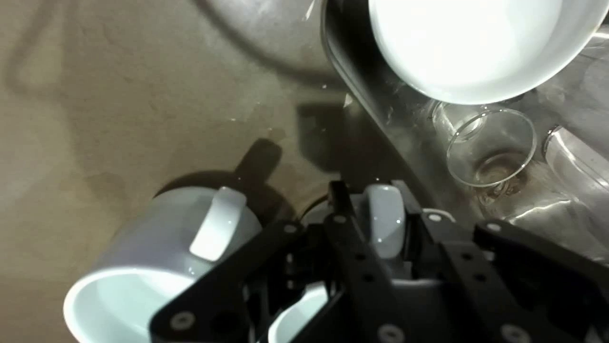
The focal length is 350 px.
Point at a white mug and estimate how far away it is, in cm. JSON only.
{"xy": [195, 211], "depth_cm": 18.1}
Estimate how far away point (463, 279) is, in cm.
8.6
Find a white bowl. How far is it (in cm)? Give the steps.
Location: (474, 50)
Edges: (381, 52), (579, 52)
Apparent size = 579 - 381 = 198 px
Real size ≈ 14.2 cm
Depth = focal length · real size / apparent size = 350 · 14.2 / 198 = 25.1 cm
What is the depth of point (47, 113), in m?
0.185
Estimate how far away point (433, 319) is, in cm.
8.2
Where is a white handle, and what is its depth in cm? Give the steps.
Location: (219, 225)
Edges: (204, 217), (234, 232)
Apparent size = √((234 - 204)² + (232 - 217)²) = 34 px
Real size ≈ 1.5 cm
Depth = focal length · real size / apparent size = 350 · 1.5 / 34 = 15.4 cm
